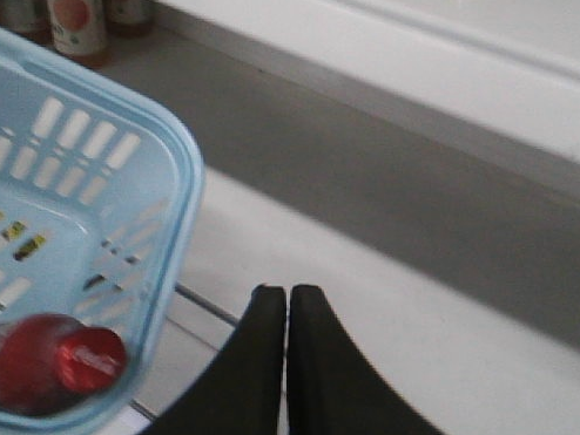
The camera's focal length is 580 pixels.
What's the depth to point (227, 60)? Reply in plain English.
Maybe 77.2 centimetres.

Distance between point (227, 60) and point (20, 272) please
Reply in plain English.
I get 44.2 centimetres.

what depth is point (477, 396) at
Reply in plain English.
It's 45.1 centimetres away.

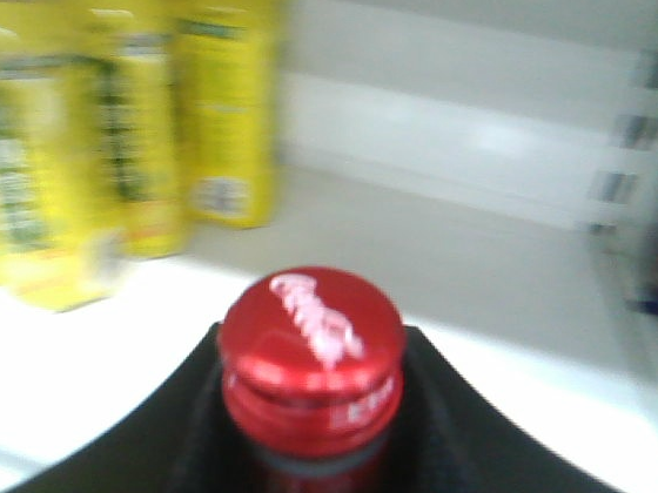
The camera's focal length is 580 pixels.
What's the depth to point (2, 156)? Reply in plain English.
Maybe 28.7 centimetres.

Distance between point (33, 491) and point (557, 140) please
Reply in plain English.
I get 48.1 centimetres.

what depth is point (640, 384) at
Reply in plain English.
It's 36.5 centimetres away.

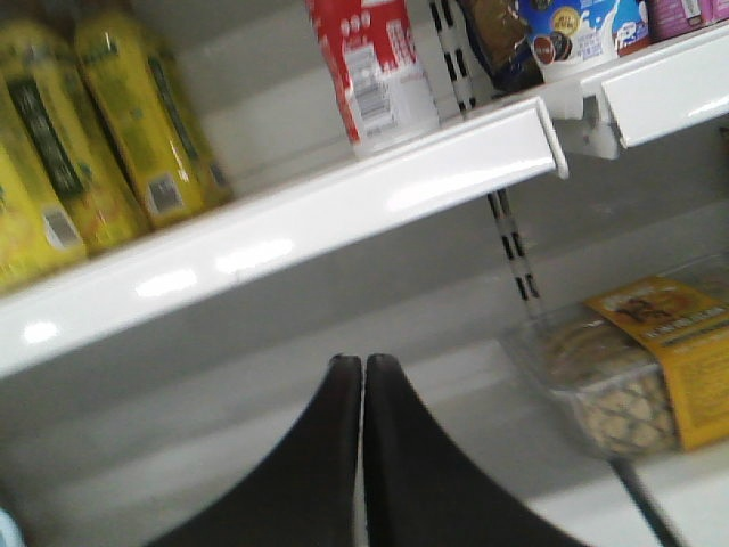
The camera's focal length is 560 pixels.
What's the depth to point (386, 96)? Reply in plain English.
Maybe 29.4 centimetres.

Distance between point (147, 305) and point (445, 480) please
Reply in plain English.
I get 23.9 centimetres.

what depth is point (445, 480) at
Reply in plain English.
It's 7.3 centimetres away.

